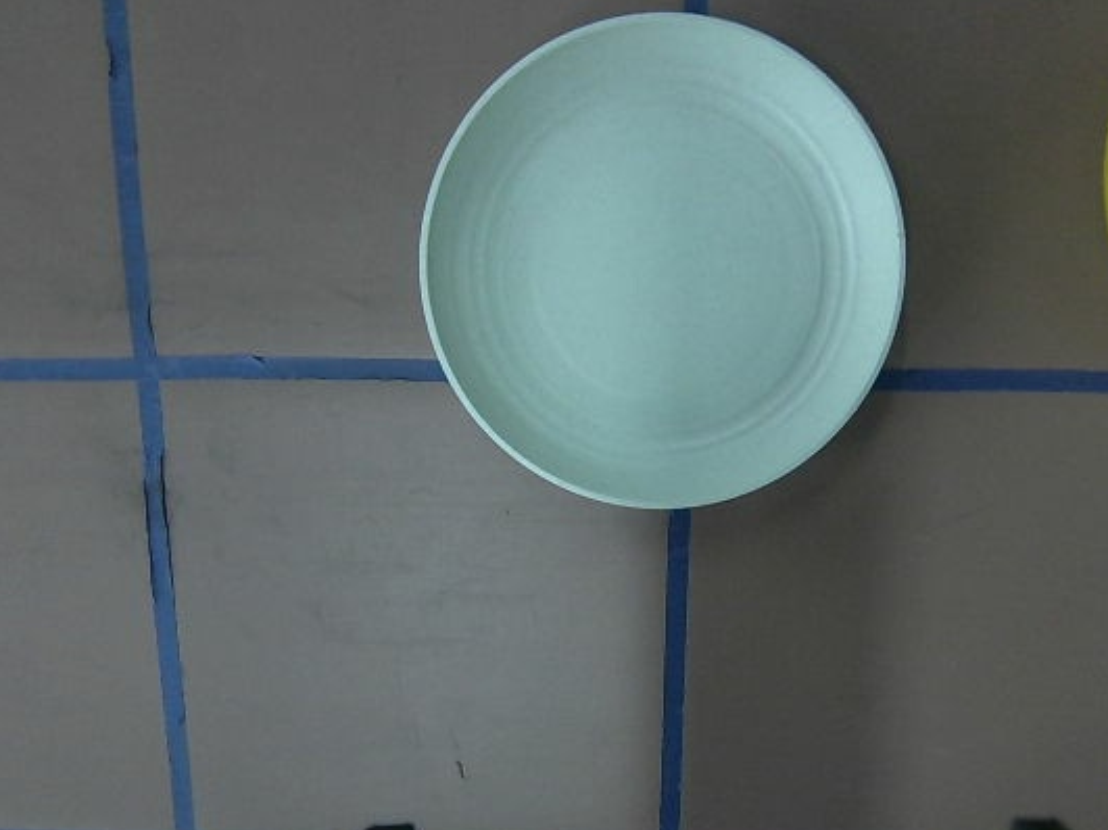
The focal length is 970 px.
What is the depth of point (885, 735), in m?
0.466
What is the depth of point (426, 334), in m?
0.427
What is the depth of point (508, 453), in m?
0.439
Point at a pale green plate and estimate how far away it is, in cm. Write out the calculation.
Position in the image: (664, 228)
Edges: (422, 260), (902, 260)
Apparent size = 902 - 422 = 480 px
Physical size: about 19.6 cm
Depth = focal length * physical size / apparent size = 970 * 19.6 / 480 = 39.6 cm
